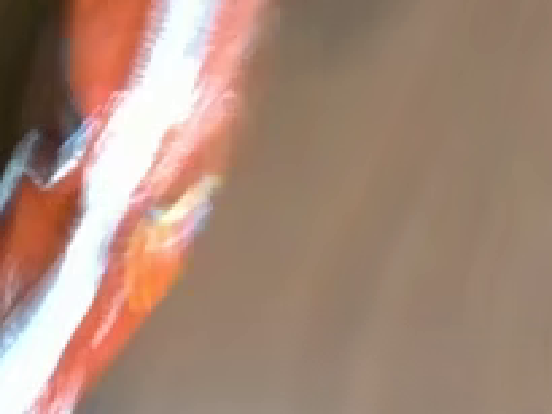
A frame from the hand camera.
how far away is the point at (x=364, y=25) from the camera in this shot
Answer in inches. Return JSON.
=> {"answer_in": 9.9}
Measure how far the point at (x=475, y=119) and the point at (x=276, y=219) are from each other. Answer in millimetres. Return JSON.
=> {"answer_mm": 72}
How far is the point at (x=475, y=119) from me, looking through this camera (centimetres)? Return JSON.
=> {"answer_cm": 26.4}
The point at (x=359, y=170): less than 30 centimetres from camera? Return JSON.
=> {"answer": true}
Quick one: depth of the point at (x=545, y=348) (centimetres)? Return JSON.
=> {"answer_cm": 25.8}
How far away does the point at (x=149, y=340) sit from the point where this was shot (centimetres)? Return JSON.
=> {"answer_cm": 20.2}
